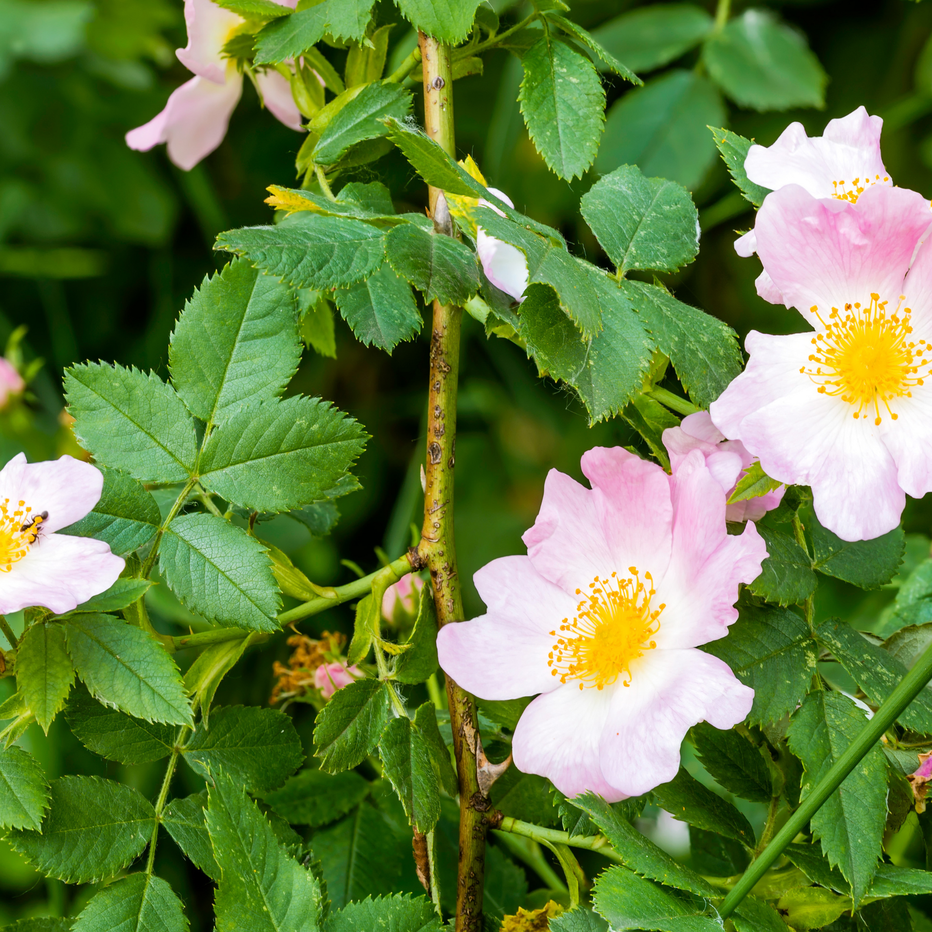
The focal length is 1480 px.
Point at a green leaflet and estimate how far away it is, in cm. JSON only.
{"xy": [852, 797], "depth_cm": 20.0}
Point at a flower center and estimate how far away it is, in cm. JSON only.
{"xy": [607, 632], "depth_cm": 21.5}
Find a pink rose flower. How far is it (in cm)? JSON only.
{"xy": [610, 622], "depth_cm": 21.5}
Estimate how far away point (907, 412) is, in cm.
20.6
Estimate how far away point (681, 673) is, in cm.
20.2
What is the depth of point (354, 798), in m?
0.26
